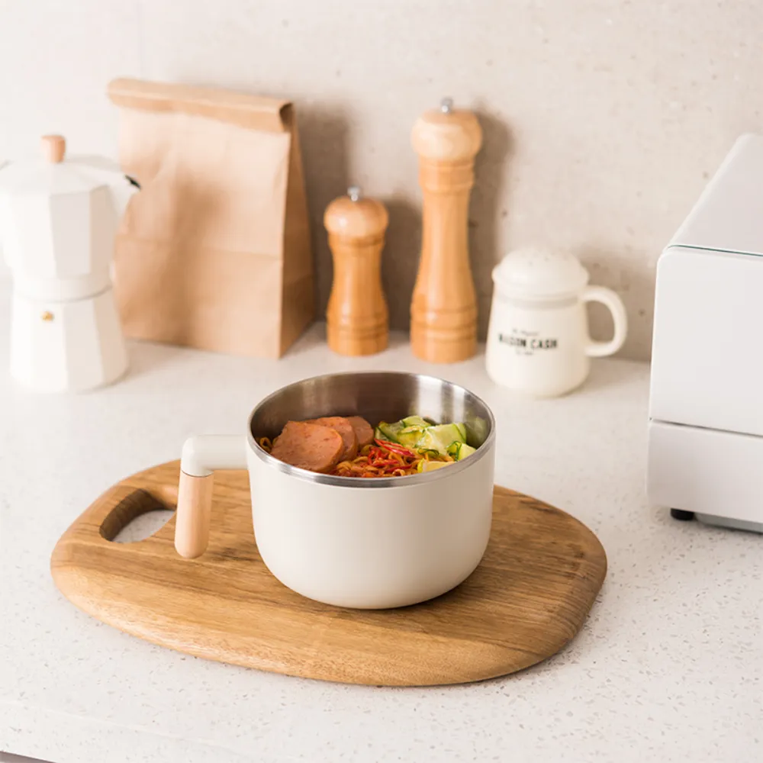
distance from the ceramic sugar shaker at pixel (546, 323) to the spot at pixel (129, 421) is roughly 0.3 meters
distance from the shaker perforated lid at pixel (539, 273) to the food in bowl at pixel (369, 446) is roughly 0.3 meters
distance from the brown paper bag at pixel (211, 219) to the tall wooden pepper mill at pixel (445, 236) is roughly 0.2 meters
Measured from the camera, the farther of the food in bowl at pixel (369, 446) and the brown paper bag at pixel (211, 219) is the brown paper bag.
